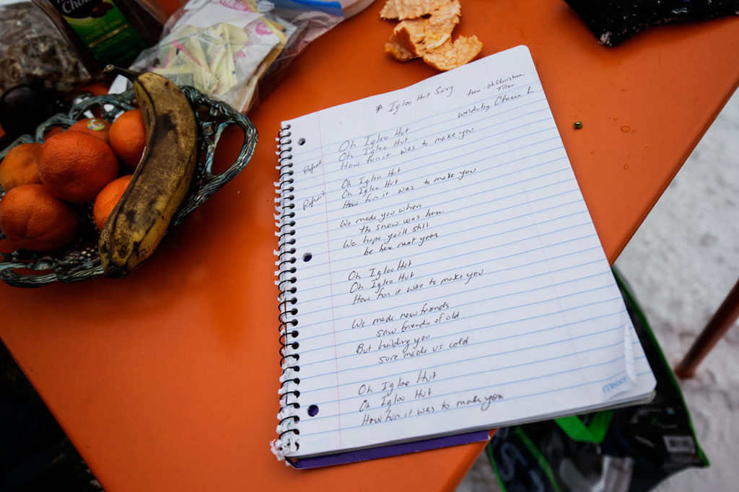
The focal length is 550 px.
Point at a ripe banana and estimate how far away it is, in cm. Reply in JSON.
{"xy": [151, 175], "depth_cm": 37.1}
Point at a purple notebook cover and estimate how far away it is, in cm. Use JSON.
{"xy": [389, 450], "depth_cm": 32.0}
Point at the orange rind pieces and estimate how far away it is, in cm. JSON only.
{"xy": [453, 53], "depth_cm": 44.6}
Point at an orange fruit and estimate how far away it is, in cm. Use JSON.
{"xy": [76, 166], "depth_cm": 37.6}
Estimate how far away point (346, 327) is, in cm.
35.5
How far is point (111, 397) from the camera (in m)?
0.375
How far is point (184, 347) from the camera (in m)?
0.384
